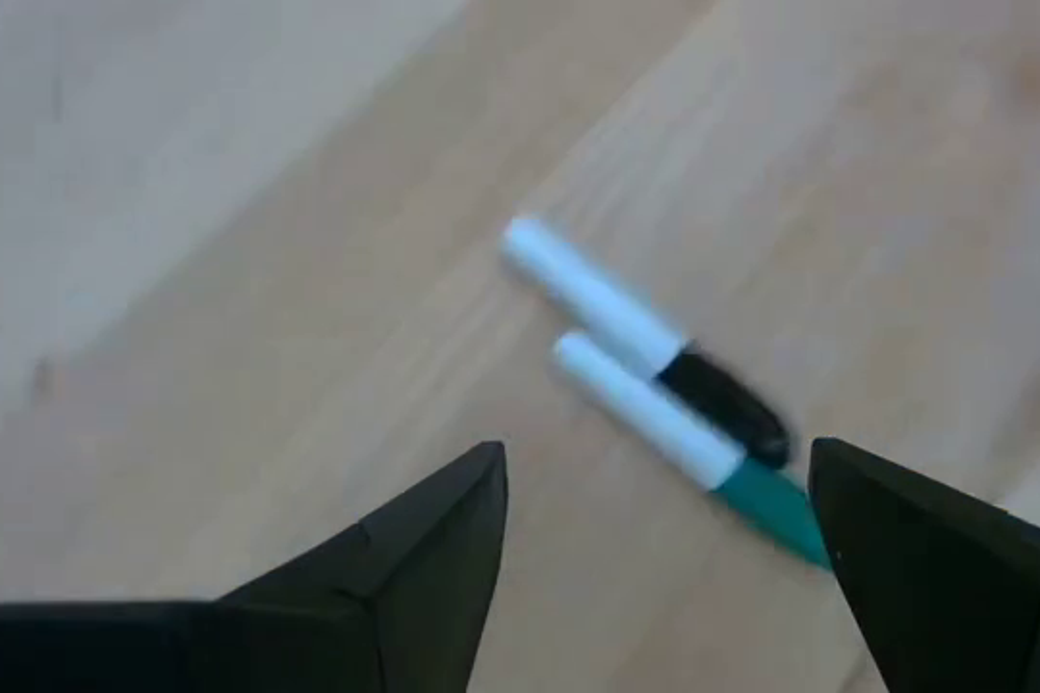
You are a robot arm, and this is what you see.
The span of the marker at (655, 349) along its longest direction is 9.1 cm.
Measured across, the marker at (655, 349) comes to 1.4 cm.
